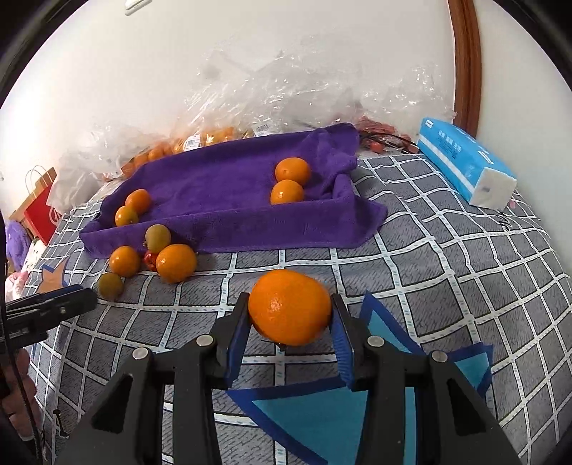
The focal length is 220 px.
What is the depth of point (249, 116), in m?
0.37
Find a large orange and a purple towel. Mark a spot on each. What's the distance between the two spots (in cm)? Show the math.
Large orange: at (290, 308), depth ≈ 9.4 cm
Purple towel: at (229, 193), depth ≈ 25.8 cm
Difference across the image ≈ 11.6 cm
Depth difference = 25.8 - 9.4 = 16.4 cm
Total distance = sqrt(difference across the image^2 + depth difference^2) = sqrt(11.6^2 + 16.4^2) = 20.1 cm
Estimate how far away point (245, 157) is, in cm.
32.8
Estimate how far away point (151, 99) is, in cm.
39.6
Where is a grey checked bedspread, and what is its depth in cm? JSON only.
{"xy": [447, 258], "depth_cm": 14.8}
